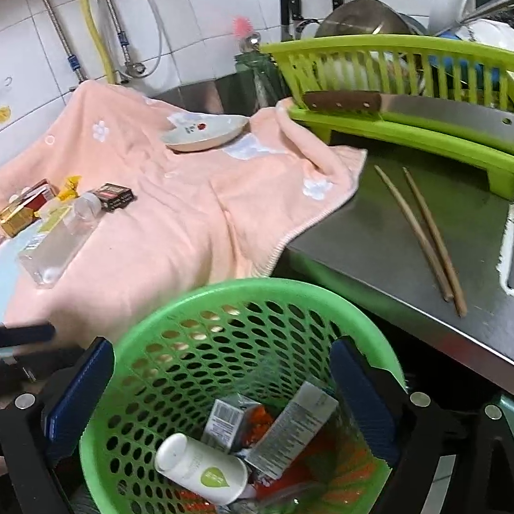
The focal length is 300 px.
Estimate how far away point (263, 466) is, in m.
0.255
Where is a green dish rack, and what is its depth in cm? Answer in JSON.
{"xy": [406, 131], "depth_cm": 28.0}
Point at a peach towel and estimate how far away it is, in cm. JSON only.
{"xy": [163, 221], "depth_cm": 35.3}
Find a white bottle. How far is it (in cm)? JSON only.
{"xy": [201, 467], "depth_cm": 24.7}
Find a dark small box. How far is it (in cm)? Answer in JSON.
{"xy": [115, 196], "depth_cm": 41.5}
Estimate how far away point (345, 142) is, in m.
0.408
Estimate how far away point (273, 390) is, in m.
0.372
